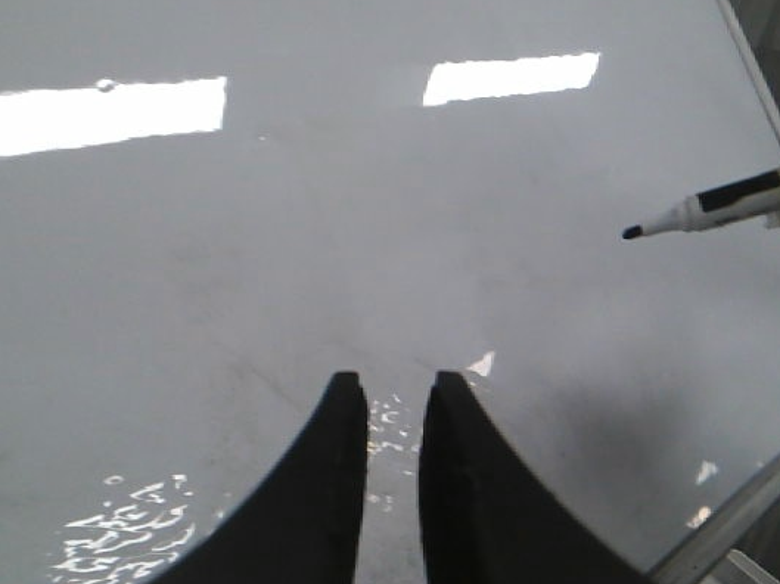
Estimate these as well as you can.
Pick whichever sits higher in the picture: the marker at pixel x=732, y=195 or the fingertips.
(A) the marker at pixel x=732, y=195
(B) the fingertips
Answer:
(A)
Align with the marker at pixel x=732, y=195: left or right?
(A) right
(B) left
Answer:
(A)
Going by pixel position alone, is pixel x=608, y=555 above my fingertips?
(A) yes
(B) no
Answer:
(B)
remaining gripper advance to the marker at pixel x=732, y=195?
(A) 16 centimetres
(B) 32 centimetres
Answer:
(A)
